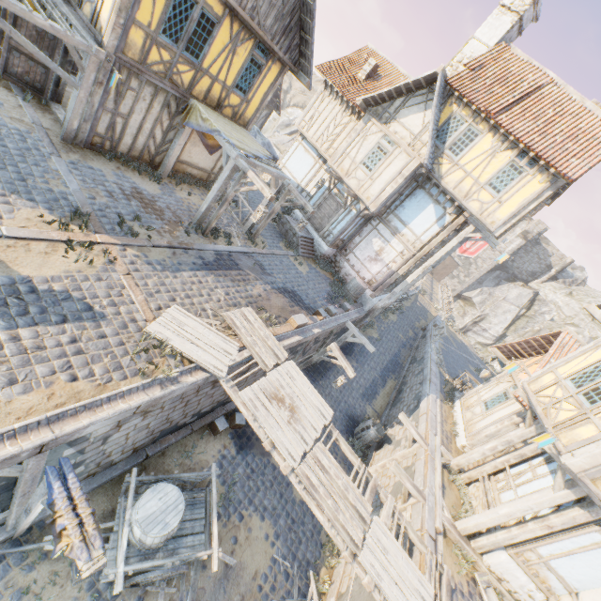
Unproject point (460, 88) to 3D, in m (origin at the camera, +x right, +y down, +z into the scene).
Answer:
(6.93, -9.17, 13.02)

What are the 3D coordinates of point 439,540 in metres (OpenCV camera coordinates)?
(3.91, 6.73, 8.43)

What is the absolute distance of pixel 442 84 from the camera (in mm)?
13242

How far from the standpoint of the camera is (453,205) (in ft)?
46.3

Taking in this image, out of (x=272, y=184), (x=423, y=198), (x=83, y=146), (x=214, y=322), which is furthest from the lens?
(x=423, y=198)

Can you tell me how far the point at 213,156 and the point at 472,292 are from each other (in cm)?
4456

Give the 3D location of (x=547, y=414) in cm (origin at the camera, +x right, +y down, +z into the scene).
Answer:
(690, 319, 841)

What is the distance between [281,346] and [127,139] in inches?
348

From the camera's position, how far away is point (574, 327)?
38500mm

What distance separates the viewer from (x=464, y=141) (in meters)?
13.4

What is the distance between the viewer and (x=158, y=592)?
6.54 meters

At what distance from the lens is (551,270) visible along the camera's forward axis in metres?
43.1

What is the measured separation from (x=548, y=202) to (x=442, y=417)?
12232 millimetres

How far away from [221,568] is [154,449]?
3.39m

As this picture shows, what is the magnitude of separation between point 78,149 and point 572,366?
16793 mm

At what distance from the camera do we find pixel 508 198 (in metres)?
12.8

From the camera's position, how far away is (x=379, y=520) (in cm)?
715

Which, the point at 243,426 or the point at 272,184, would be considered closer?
the point at 243,426

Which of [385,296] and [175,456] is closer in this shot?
[175,456]

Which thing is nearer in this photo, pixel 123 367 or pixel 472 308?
pixel 123 367

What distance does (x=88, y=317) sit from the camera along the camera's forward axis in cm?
605

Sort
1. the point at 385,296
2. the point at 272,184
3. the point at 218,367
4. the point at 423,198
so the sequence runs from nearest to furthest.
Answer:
the point at 218,367 < the point at 272,184 < the point at 423,198 < the point at 385,296

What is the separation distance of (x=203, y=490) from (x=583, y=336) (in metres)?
47.5
